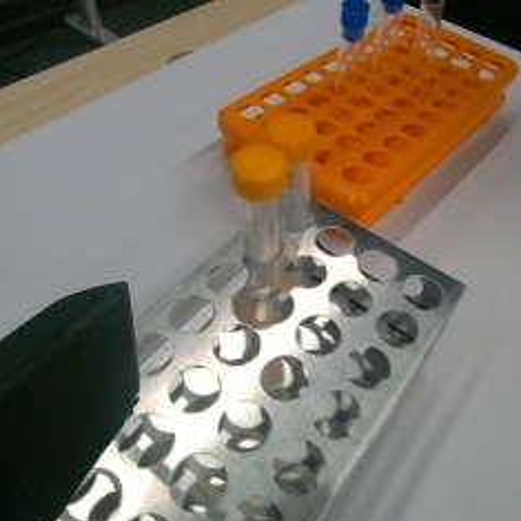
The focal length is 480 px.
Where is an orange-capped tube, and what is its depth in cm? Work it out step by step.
Location: (258, 180)
Opposite edges: (231, 172), (287, 172)
Size in the image = 287 - 231 = 56 px
Physical size ≈ 2.0 cm
Distance from the camera = focal length × physical size / size in the image = 480 × 2.0 / 56 = 17.1 cm
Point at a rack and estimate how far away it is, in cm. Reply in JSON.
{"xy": [300, 366], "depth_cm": 18.7}
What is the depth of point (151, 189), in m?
0.339
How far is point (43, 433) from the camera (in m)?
0.063
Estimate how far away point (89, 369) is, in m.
0.072
